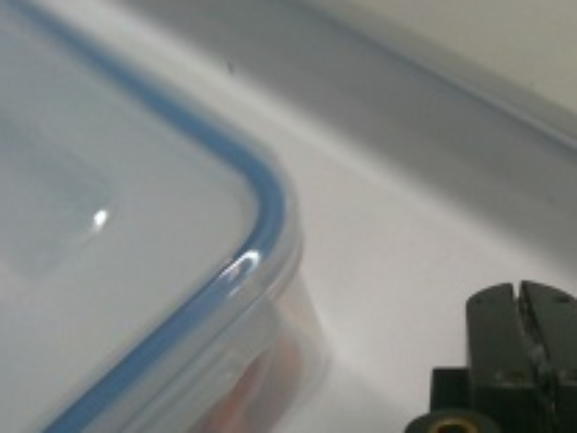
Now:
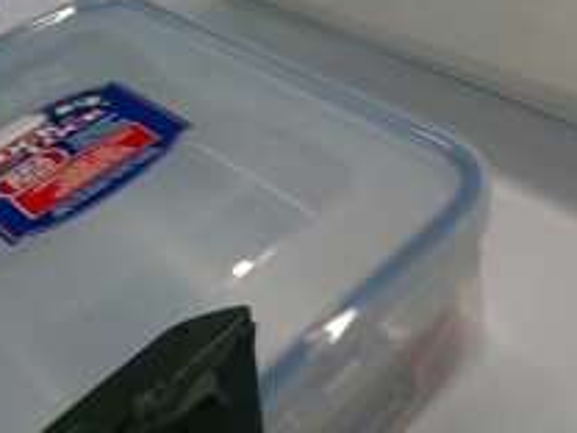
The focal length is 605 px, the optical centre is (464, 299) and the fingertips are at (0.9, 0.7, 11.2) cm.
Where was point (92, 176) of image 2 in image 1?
out of view
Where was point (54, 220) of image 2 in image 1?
out of view
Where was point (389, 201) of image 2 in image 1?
[162, 230]
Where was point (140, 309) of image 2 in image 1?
out of view
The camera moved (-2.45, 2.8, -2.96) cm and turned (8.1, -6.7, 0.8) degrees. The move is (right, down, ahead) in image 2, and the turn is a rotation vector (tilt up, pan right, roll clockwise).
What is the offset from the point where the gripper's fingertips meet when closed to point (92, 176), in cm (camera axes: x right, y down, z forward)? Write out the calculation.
In image 1: out of view, so can't triangulate
Estimated depth ≈ 16.2 cm
Right of the camera = (x − centre x) × depth ÷ focal length = (92 − 464) × 16.2 ÷ 605 = -10.0 cm
Down from the camera = (y − centre y) × depth ÷ focal length = (176 − 299) × 16.2 ÷ 605 = -3.3 cm
From the fingertips = (right, down, depth) − fingertips = (-10.0, -3.3, 16.2) − (0.9, 0.7, 11.2) = (-10.9, -4.0, 5.0) cm
Between the fingers? no
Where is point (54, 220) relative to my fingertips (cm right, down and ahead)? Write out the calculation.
In image 1: out of view, so can't triangulate
Estimated depth ≈ 15.4 cm
Right of the camera ≈ -10.6 cm
Down from the camera ≈ -2.0 cm
From the fingertips = (right, down, depth) − fingertips = (-10.6, -2.0, 15.4) − (0.9, 0.7, 11.2) = (-11.5, -2.7, 4.2) cm
Between the fingers? no
